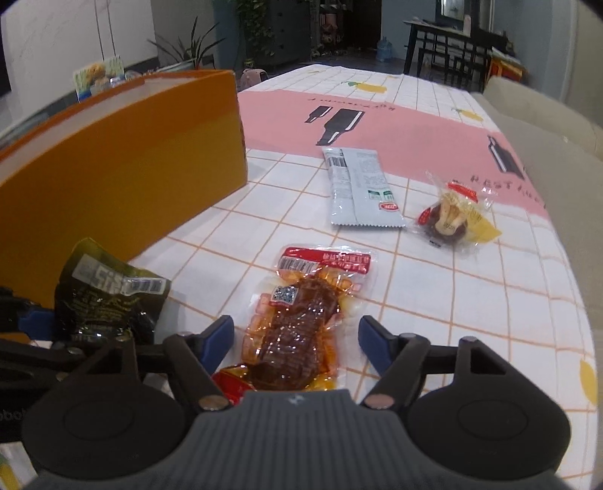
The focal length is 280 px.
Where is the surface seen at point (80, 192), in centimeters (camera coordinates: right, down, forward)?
(-14.1, -4.2, 14.2)

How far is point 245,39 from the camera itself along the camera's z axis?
2.211m

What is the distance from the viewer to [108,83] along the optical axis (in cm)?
113.4

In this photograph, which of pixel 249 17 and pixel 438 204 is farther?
pixel 249 17

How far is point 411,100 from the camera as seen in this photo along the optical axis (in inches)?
19.30

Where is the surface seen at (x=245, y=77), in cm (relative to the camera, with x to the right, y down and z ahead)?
(-35.3, -127.8, 169.1)

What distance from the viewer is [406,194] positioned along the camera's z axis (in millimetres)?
250

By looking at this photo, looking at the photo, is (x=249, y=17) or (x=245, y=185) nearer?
(x=245, y=185)

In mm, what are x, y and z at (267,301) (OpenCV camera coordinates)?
(-17, 26, 162)

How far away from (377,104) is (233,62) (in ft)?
8.446

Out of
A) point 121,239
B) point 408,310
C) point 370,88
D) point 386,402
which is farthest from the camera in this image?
point 370,88

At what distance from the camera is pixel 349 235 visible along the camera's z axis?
0.698 ft

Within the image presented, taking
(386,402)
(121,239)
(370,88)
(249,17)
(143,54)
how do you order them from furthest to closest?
(249,17), (143,54), (370,88), (121,239), (386,402)

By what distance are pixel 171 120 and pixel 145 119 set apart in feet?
0.069

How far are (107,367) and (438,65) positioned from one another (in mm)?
4726

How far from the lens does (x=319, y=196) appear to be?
0.248 m

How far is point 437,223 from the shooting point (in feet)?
0.641

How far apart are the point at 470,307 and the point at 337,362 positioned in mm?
101

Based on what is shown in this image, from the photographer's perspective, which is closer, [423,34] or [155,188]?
[155,188]

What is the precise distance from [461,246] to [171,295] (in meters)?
0.224

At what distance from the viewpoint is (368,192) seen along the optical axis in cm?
23.4

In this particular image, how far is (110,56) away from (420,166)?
1926mm

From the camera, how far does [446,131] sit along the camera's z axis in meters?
0.374
